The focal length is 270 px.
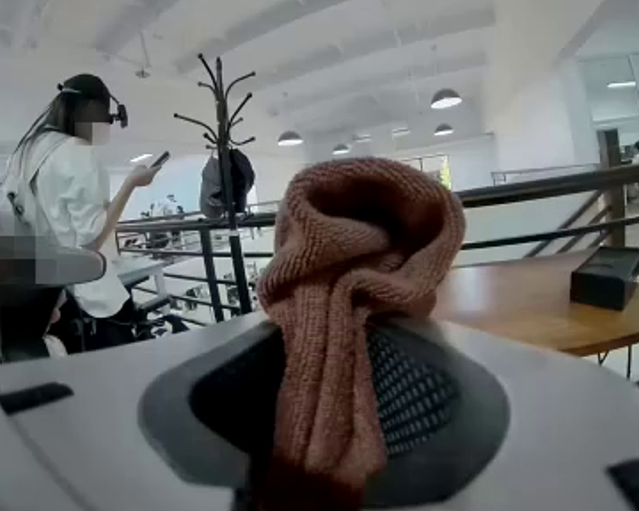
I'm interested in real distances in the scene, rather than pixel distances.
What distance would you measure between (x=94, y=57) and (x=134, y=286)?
155.66 inches

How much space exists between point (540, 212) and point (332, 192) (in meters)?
2.832

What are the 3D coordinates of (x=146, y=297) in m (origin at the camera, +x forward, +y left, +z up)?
(2.450, 1.668, -0.474)

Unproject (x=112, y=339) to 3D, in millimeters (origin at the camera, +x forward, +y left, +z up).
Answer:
(781, 663, -308)

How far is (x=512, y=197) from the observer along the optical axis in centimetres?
97.0

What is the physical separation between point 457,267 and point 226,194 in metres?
0.990

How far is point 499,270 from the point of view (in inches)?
35.25

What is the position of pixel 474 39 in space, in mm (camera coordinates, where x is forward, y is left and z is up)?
(3267, -2782, 3607)

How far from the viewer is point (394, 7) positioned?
274.5cm

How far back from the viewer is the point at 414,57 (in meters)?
3.942

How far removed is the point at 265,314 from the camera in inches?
4.06

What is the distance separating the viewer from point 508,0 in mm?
2072

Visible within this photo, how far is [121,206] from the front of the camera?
0.755 meters

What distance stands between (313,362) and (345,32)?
16.018 feet

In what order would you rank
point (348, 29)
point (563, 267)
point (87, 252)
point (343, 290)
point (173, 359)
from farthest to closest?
point (348, 29), point (563, 267), point (87, 252), point (343, 290), point (173, 359)

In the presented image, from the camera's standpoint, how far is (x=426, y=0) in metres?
2.550

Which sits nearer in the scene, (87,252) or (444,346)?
(444,346)

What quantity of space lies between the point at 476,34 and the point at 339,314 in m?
5.459

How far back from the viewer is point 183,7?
2307 millimetres

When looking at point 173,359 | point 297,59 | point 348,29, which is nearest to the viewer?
point 173,359

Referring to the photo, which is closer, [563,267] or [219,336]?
[219,336]

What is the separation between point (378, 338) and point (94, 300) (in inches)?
37.41

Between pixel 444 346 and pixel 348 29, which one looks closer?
pixel 444 346
